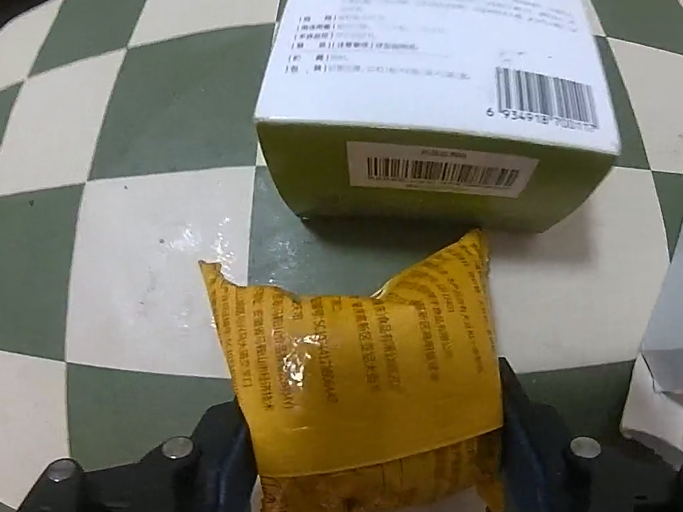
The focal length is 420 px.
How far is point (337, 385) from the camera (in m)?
0.088
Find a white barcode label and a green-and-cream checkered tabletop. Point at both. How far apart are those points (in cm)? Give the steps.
White barcode label: pixel (443, 171), depth: about 9.9 cm
Green-and-cream checkered tabletop: pixel (55, 175), depth: about 14.8 cm
Difference in the image plane: about 16.5 cm
Depth difference = 14.8 - 9.9 = 4.9 cm
Total distance = sqrt(difference in the image plane^2 + depth difference^2) = sqrt(16.5^2 + 4.9^2) = 17.2 cm
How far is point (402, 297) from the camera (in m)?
0.103
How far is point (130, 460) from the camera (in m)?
0.120
